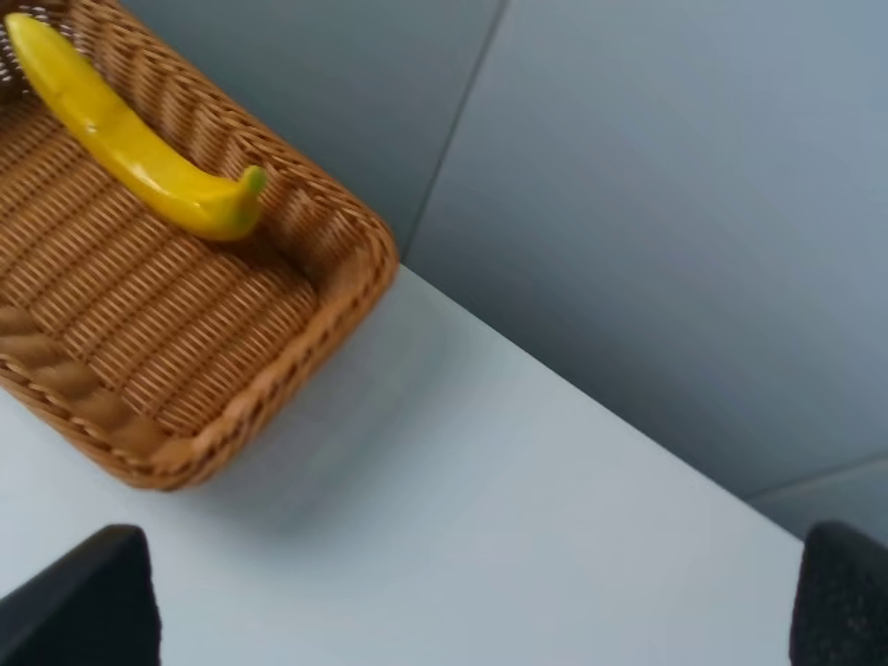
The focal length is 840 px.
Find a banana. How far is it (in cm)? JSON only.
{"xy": [211, 207], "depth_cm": 49.5}
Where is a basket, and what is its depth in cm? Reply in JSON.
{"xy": [156, 343], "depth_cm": 50.4}
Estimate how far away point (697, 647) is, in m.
0.536
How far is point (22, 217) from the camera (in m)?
0.512
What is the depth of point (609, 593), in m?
0.534
